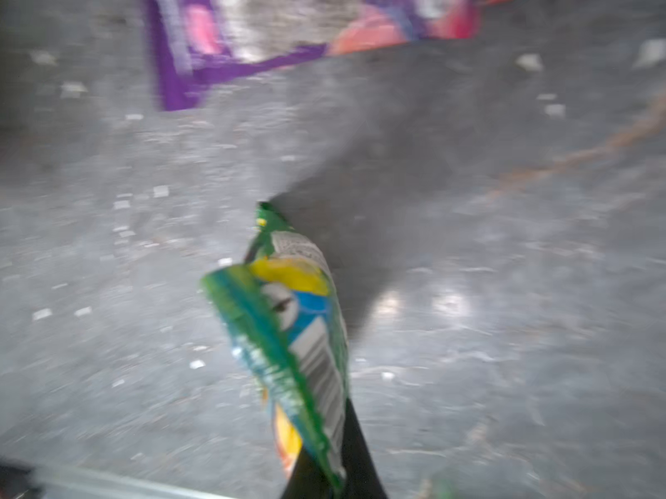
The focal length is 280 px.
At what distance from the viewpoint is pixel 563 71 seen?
0.417 feet

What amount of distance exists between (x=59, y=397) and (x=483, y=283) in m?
0.425

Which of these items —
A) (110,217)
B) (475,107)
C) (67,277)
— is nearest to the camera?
(475,107)

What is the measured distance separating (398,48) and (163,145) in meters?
0.154

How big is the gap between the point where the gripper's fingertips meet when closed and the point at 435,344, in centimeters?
11.0

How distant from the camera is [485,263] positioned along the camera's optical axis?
160mm

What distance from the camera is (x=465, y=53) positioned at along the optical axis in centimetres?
13.4

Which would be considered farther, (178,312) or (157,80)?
(178,312)

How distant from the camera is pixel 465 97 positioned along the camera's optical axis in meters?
0.139

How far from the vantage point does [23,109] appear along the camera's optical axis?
0.661ft

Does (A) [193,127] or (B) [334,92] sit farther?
(A) [193,127]

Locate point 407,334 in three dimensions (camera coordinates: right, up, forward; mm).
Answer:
(50, -53, 186)

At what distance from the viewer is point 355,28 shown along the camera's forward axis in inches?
4.63

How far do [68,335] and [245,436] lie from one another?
190 millimetres

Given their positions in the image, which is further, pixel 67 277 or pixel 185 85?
pixel 67 277

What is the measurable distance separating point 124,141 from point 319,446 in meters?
0.218

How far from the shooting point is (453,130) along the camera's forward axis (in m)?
0.144

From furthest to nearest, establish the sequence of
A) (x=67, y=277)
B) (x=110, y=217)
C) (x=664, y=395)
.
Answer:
(x=67, y=277), (x=110, y=217), (x=664, y=395)

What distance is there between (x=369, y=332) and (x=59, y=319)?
288 millimetres

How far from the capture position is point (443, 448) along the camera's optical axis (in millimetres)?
208

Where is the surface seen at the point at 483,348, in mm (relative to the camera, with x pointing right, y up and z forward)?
(96, -59, 176)

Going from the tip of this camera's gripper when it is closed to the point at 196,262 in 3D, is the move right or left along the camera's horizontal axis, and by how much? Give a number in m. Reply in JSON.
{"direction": "left", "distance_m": 0.102}

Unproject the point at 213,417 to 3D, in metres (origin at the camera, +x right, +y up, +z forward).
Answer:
(-0.109, -0.143, 0.257)

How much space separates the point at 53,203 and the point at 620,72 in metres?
0.363

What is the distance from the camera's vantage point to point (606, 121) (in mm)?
129

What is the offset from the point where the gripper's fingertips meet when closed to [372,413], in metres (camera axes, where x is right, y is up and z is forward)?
(0.028, -0.066, 0.118)

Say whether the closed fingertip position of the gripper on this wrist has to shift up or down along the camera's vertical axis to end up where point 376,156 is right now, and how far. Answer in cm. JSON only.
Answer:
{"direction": "up", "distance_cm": 10.0}
